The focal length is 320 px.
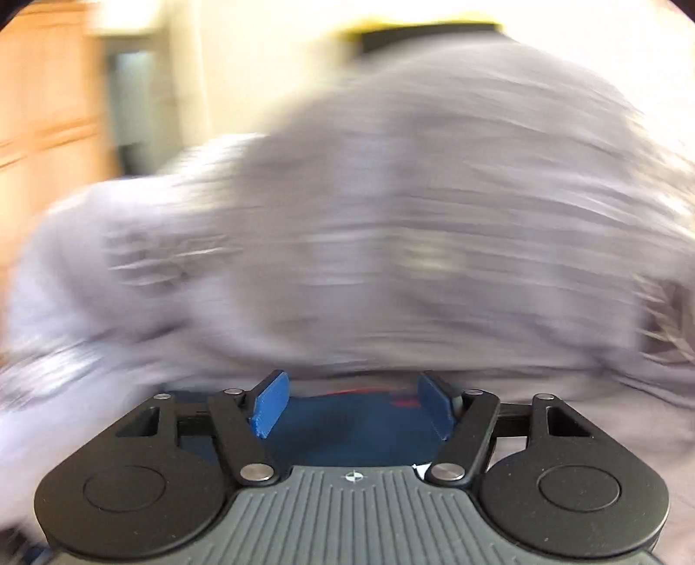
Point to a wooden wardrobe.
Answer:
(47, 86)

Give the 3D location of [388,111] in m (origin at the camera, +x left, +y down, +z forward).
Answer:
(-0.028, -0.133, 0.206)

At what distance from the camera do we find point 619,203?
0.518ft

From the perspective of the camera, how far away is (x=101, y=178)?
1.067 meters

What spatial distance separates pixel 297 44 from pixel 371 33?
42.7 cm

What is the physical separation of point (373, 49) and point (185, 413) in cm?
197.1

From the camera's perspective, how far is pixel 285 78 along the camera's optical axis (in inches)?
60.82

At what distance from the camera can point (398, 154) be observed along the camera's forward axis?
0.216m

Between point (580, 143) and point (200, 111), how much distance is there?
210.4cm

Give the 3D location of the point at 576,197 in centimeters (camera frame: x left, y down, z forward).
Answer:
(-15.2, -6.6, 17.2)

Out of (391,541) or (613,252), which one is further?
(613,252)

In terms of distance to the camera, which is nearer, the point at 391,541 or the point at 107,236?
the point at 391,541

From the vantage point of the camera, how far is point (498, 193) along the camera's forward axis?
195 millimetres

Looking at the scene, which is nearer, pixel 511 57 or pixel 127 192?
pixel 511 57

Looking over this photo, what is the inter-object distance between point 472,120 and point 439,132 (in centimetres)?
2.6

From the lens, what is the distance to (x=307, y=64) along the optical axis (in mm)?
1505

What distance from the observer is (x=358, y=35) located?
1400 mm

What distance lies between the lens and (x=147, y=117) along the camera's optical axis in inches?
65.05
